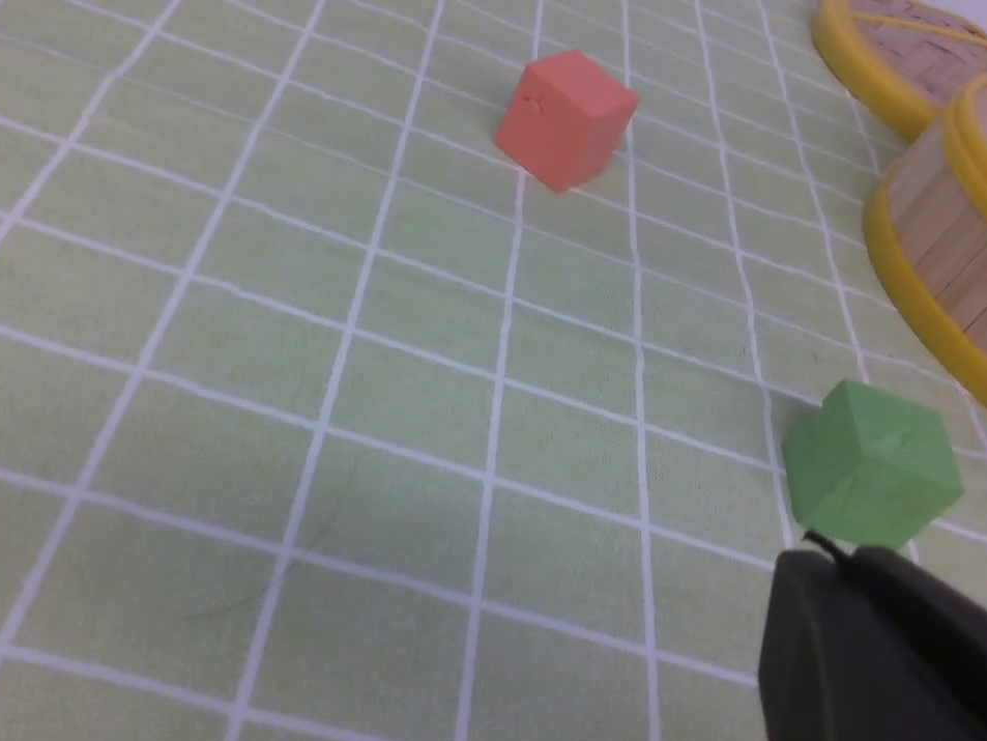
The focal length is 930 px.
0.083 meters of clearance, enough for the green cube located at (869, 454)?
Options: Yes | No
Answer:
Yes
